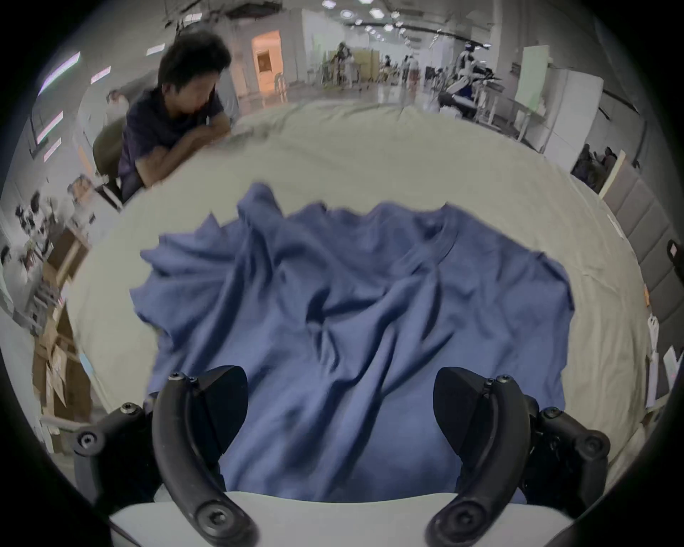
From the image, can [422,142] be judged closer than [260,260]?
No

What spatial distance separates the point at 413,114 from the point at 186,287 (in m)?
0.780

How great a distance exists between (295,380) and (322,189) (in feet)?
0.761

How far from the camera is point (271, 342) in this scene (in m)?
0.148

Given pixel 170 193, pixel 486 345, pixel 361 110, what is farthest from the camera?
pixel 361 110

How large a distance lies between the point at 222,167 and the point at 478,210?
1.540ft

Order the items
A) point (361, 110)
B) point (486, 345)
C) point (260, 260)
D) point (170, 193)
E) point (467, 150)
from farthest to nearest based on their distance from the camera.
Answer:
point (361, 110)
point (467, 150)
point (170, 193)
point (260, 260)
point (486, 345)

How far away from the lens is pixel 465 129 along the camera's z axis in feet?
1.591

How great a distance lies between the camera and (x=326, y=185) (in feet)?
0.876

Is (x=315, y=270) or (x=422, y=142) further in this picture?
(x=422, y=142)

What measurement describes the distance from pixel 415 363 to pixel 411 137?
1.538 ft

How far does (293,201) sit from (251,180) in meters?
0.109

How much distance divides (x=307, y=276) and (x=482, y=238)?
0.202m

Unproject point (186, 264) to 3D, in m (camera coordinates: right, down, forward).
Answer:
(-0.178, -0.011, 0.188)

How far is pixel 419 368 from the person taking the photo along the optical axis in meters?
0.140

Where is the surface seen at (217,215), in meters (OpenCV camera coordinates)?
(-0.174, -0.082, 0.242)

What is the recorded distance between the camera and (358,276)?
0.585 ft

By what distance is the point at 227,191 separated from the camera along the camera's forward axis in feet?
0.908

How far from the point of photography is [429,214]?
0.223m

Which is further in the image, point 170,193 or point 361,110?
point 361,110

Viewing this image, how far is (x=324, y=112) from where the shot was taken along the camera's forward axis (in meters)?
0.534

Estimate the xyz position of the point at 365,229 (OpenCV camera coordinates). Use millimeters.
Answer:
(25, -49, 215)

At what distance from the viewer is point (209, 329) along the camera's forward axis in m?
0.152
